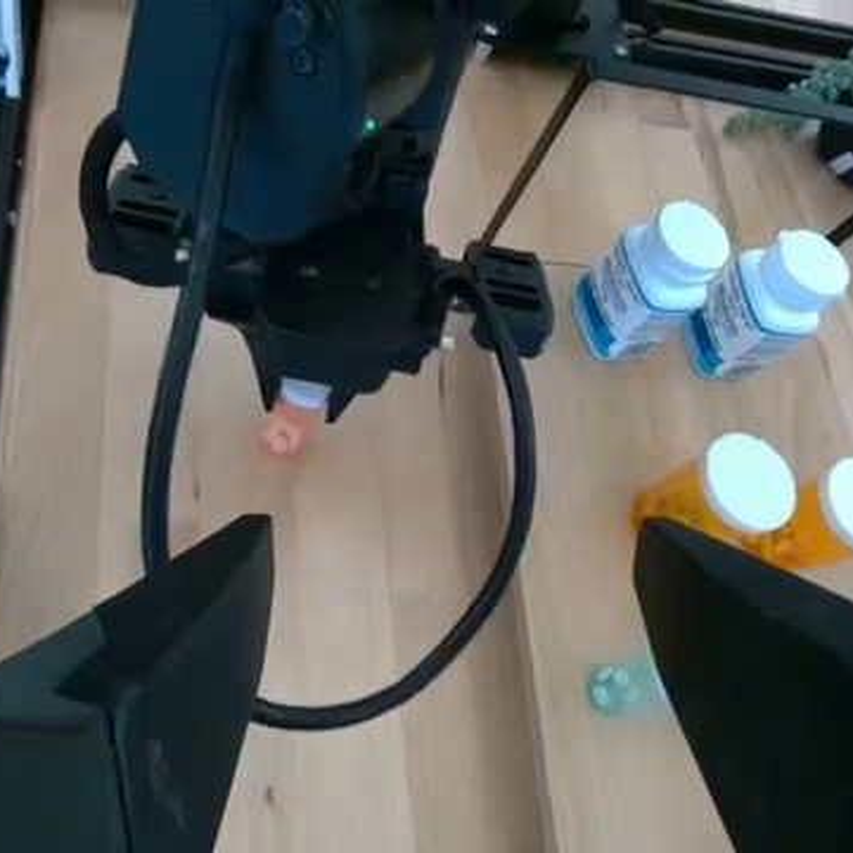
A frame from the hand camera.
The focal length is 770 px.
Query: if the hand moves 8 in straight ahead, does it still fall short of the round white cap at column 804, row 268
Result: yes
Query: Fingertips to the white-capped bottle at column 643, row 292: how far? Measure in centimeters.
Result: 30.7
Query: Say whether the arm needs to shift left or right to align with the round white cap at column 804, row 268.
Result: right
